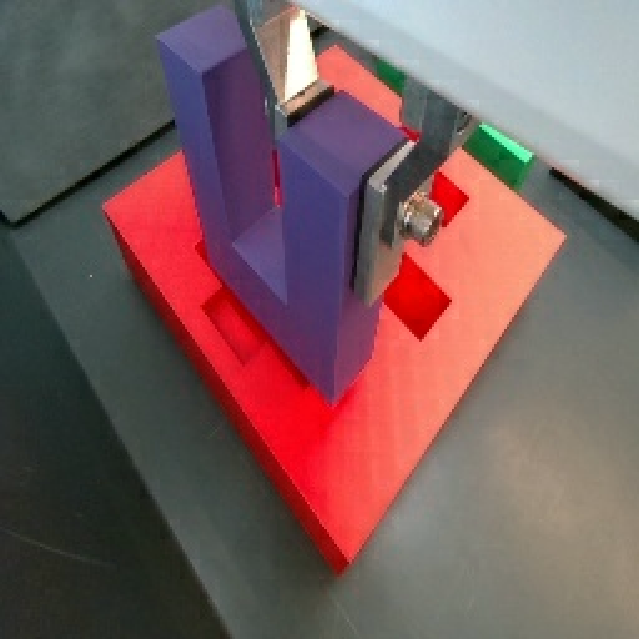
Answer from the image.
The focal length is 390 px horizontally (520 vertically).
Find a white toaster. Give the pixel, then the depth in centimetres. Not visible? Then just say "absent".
absent
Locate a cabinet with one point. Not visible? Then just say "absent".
absent
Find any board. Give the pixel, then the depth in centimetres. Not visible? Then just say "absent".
<460, 313>, 24.2 cm
